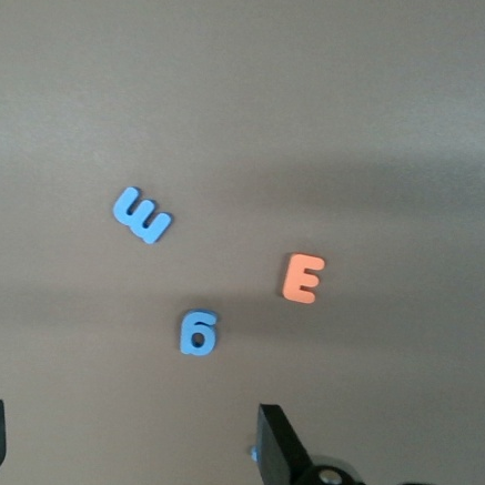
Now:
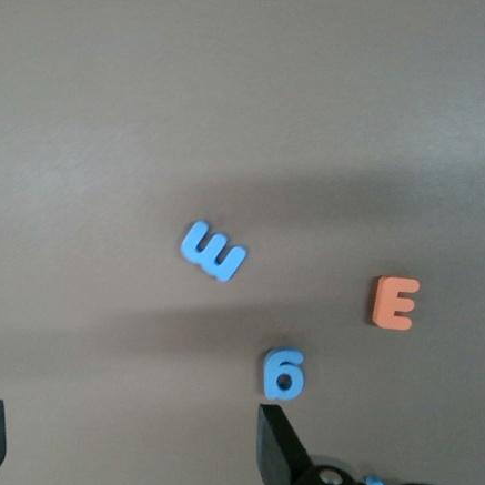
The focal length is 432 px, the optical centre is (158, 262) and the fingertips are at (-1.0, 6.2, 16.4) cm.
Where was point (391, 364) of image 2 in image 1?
[294, 333]
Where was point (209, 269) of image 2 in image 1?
[137, 231]
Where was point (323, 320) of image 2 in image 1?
[237, 287]
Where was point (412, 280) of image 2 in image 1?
[318, 258]
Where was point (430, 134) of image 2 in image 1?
[350, 126]
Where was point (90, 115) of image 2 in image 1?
[41, 81]
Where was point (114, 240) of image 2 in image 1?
[57, 198]
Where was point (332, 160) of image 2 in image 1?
[258, 142]
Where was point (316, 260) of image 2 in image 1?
[235, 232]
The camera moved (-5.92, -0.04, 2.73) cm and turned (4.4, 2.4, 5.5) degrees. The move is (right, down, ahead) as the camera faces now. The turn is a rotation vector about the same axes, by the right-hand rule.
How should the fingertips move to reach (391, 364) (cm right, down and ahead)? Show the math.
Same point in image 1: (294, 333)
Lens distortion: small
Corrected for the turn = (294, 333) rotated by (-4.4, -2.4, -5.5) degrees = (284, 354)
Disparity in x = 284 - 391 = -107 px
Pixels from centre = 284 - 158 = 126 px
Depth = (focal length * move right - pixels from centre * move ahead) / disparity = (432 * (-5.92) - 126 * 2.73) / (-107) = (-2557.44 - 343.98) / (-107) = -2901.42 / (-107) = 27.1 cm
Right of the camera = (x - centre x) * depth / focal length = (391 - 158) * 27.1 / 432 = 14.6 cm
Down from the camera = (y - centre y) * depth / focal length = (364 - 262) * 27.1 / 432 = 6.4 cm
From the fingertips = (right, down, depth) - fingertips = (14.6, 6.4, 27.1) - (-1.0, 6.2, 16.4) = (15.6, 0.2, 10.7) cm
Between the fingers? no
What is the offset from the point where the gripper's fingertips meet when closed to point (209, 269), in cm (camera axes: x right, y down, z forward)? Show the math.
Same point in image 1: (137, 231)
Lens distortion: small
Corrected for the turn = (137, 231) rotated by (-4.4, -2.4, -5.5) degrees = (118, 267)
Disparity in x = 118 - 209 = -91 px
Pixels from centre = 118 - 158 = -40 px
Depth = (focal length * move right - pixels from centre * move ahead) / disparity = (432 * (-5.92) - (-40) * 2.73) / (-91) = (-2557.44 - (-109.2)) / (-91) = -2448.24 / (-91) = 26.9 cm
Right of the camera = (x - centre x) * depth / focal length = (209 - 158) * 26.9 / 432 = 3.2 cm
Down from the camera = (y - centre y) * depth / focal length = (269 - 262) * 26.9 / 432 = 0.4 cm
From the fingertips = (right, down, depth) - fingertips = (3.2, 0.4, 26.9) - (-1.0, 6.2, 16.4) = (4.2, -5.8, 10.5) cm
Between the fingers? no
